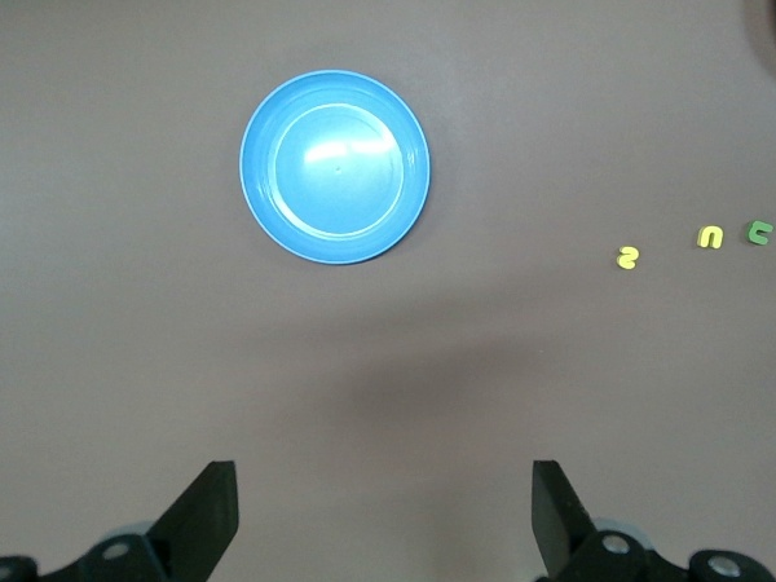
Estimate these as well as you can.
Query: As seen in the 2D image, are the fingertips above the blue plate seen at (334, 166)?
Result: No.
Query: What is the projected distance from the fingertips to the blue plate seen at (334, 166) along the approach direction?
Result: 15.1 inches.
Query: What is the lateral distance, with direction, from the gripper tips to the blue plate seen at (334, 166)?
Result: Left 3.1 inches.
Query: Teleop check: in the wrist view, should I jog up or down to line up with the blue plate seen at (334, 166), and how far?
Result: Up 6.0 inches.
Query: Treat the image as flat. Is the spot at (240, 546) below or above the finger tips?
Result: Below.
